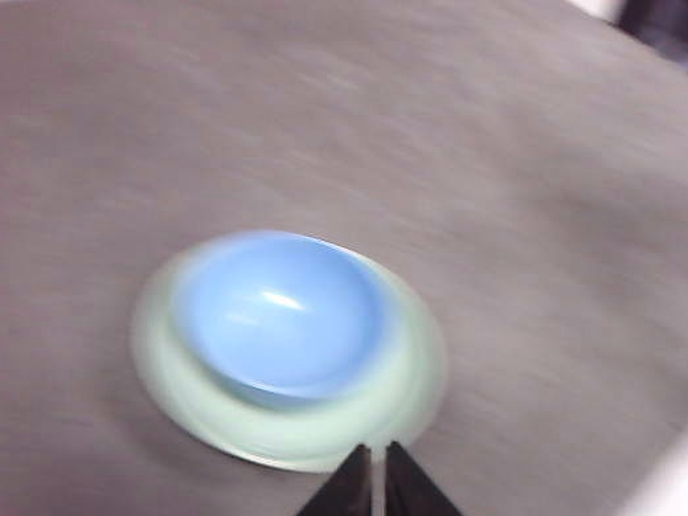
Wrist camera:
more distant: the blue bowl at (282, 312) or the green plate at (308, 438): the blue bowl
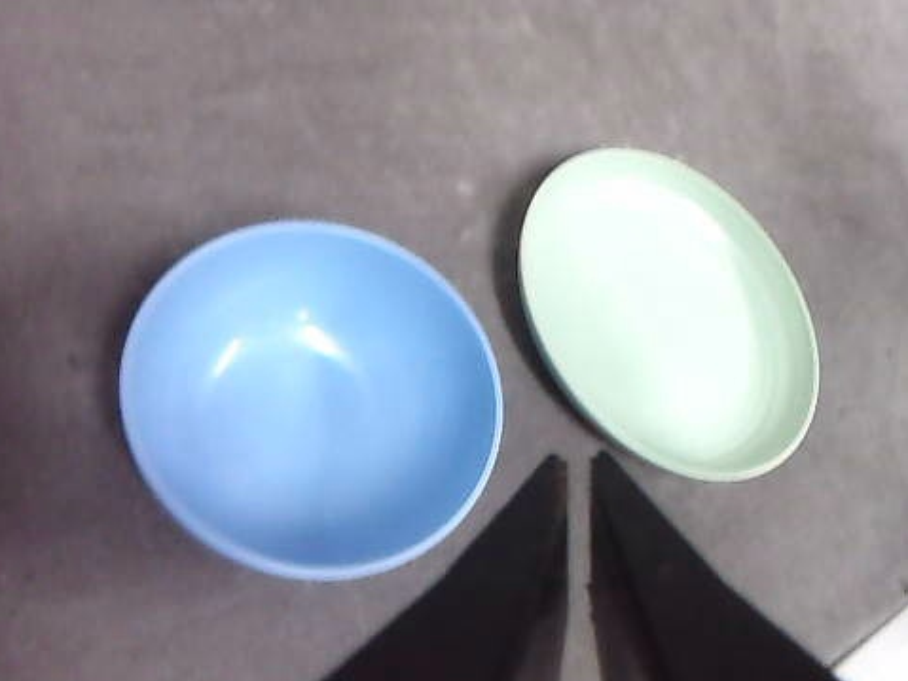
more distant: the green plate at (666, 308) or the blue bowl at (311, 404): the green plate
